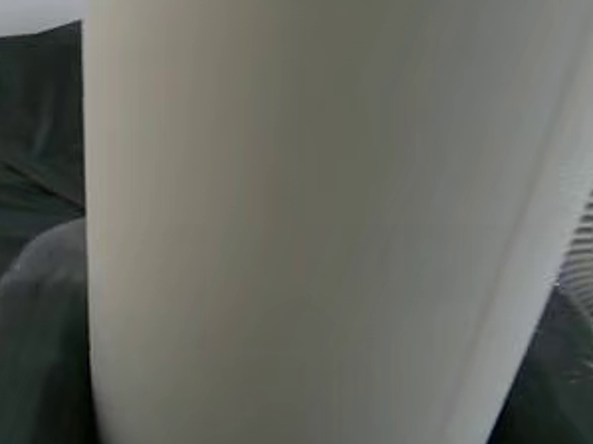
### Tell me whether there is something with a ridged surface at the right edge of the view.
Yes, there is a ridged, pale grey surface at the right edge.

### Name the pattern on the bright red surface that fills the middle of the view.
It's a plain grey-beige surface, not red.

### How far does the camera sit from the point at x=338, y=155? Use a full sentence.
The z-distance from the camera to the point at x=338, y=155 is 5.3 cm.

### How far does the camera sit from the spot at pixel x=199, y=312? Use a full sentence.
From the lens, the spot at pixel x=199, y=312 is about 5.4 cm away.

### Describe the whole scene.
A smooth, pale grey-beige object fills most of the view, very close to the camera and blurry. Dark, fabric-like material is visible on the left and at the lower right. A ridged grey surface shows at the right edge.

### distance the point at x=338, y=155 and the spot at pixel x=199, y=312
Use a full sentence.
The actual distance between the point at x=338, y=155 and the spot at pixel x=199, y=312 is close to 1.4 cm.

